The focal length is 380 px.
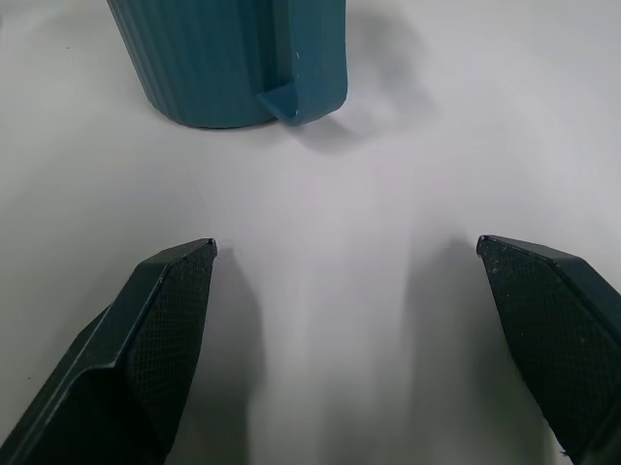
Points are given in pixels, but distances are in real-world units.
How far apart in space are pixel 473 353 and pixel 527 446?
0.02 meters

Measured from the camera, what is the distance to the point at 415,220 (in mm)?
116

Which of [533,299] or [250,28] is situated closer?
[533,299]

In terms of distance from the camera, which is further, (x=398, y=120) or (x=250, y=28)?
(x=398, y=120)

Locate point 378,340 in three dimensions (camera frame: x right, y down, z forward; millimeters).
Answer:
(18, 26, 93)

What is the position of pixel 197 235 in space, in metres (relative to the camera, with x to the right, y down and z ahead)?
(-0.032, 0.001, 0.113)

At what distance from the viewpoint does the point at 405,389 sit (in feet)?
0.28

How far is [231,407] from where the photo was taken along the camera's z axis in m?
0.08

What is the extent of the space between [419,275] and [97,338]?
0.255 ft

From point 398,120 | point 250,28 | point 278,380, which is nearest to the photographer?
point 278,380

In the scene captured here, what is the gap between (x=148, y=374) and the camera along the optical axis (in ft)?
0.20

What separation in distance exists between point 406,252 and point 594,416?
5.7 cm

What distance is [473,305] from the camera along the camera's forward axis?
98mm

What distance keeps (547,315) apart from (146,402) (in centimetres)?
7.2

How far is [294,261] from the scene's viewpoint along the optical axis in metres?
0.11

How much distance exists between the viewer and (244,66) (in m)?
0.12

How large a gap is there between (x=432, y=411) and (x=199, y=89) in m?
0.12

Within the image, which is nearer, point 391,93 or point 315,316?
point 315,316

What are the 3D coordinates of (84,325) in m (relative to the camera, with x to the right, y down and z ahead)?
(-0.056, 0.024, 0.096)

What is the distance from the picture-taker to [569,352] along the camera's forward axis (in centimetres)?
6.5

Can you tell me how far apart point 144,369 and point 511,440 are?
0.07 m

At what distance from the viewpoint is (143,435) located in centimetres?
6.3

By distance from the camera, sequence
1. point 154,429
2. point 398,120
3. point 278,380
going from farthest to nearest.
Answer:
1. point 398,120
2. point 278,380
3. point 154,429
